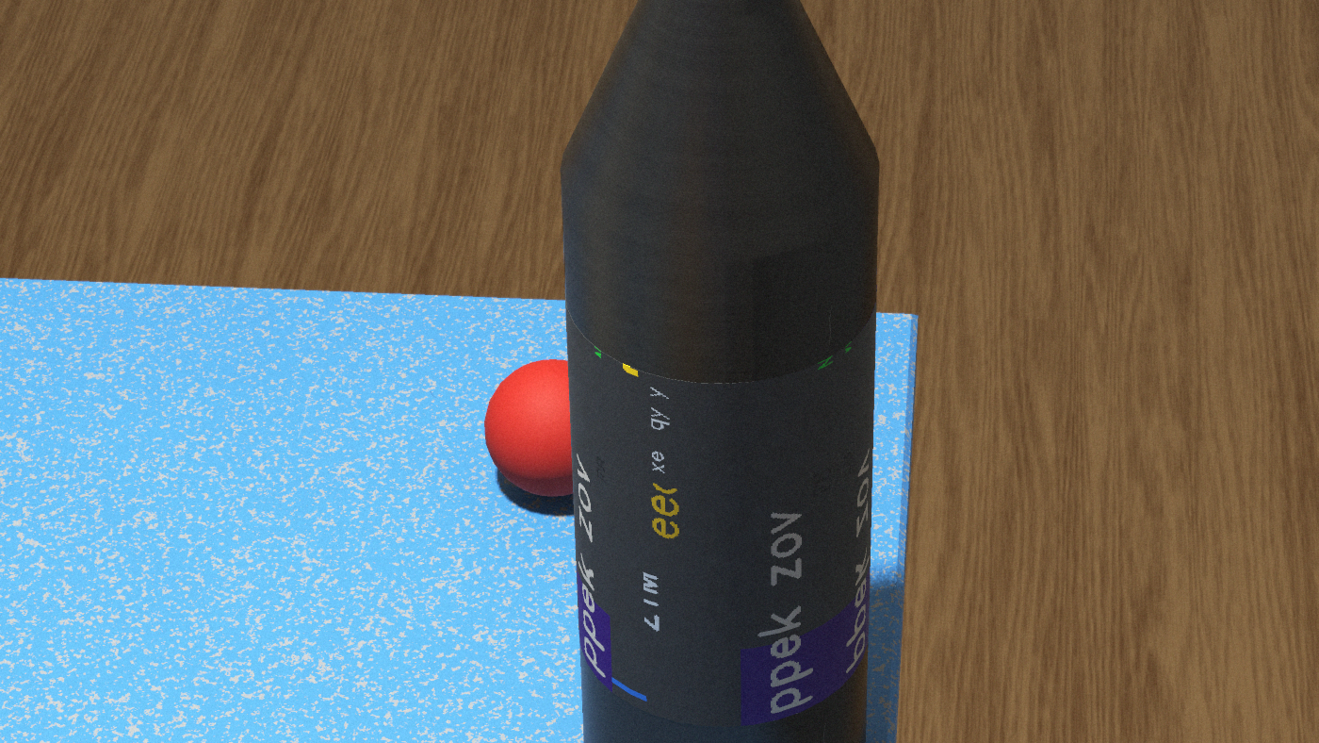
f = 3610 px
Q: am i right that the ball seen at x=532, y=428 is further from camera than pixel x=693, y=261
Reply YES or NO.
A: YES
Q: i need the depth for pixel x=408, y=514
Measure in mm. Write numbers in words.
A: one thousand forty-nine millimetres
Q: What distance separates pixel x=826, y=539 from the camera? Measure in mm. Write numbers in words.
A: eight hundred ninety-one millimetres
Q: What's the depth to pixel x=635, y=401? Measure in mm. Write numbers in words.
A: eight hundred sixty-one millimetres
